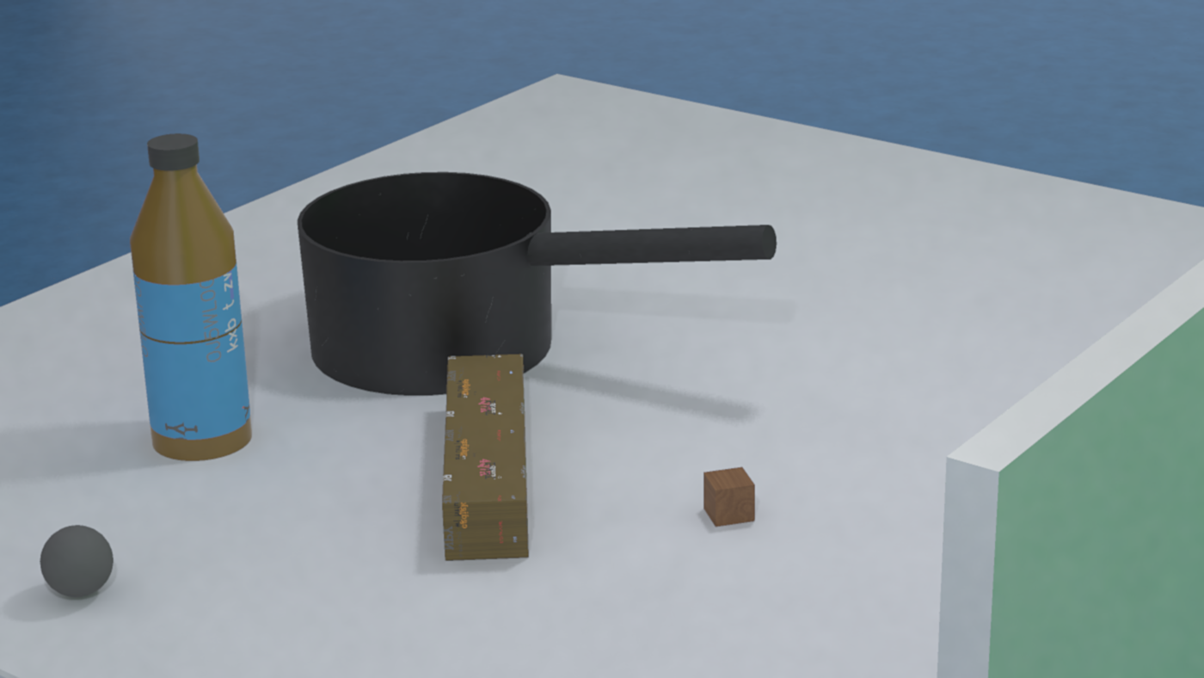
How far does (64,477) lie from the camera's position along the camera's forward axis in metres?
1.435

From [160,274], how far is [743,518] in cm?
37.7

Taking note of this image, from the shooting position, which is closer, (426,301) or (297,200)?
(426,301)

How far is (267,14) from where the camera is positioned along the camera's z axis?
17.804 ft

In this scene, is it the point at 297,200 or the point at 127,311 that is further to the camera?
the point at 297,200

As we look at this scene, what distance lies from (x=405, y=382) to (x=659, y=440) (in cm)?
18.0

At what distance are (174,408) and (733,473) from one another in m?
0.348

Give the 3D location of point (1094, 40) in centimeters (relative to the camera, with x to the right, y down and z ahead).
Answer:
(107.2, -64.9, 509.7)

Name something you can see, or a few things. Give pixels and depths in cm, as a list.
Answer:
- box [485, 459]: 135.9 cm
- ball [76, 561]: 127.8 cm

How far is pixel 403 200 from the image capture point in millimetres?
1647

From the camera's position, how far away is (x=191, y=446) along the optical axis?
1447 mm

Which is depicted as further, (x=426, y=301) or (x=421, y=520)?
(x=426, y=301)

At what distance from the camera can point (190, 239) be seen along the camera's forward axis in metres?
1.396

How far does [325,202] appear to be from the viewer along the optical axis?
63.24 inches

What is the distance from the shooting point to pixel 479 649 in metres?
1.241

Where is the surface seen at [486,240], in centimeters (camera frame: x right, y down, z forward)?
(-8.2, -7.0, 165.2)

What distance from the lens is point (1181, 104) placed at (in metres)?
4.687

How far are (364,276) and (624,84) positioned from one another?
11.227 ft
